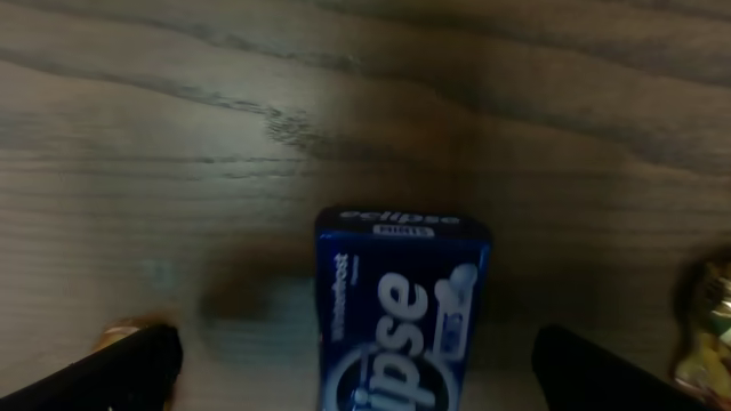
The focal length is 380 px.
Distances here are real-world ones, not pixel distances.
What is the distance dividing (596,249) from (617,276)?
0.011 m

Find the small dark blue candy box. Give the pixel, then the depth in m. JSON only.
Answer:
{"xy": [399, 308], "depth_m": 0.082}

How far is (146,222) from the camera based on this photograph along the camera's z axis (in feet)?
0.351

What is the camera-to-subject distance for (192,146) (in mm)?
102

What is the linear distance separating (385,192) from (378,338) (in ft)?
0.126

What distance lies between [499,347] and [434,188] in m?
0.052

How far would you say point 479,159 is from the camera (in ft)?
0.325

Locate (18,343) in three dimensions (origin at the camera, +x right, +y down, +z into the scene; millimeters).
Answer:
(-109, 42, 118)

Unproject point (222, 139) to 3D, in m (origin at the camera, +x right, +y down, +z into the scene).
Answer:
(-0.038, -0.019, 0.101)

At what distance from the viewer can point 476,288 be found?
0.265 ft

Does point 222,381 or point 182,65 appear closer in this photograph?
point 182,65

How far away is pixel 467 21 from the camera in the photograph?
0.301 ft

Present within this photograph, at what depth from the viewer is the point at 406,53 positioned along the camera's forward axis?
0.309 feet

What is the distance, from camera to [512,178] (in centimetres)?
10.0

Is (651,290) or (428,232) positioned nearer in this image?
(428,232)

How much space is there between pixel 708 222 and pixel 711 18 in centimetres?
5.1

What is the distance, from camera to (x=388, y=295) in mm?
82
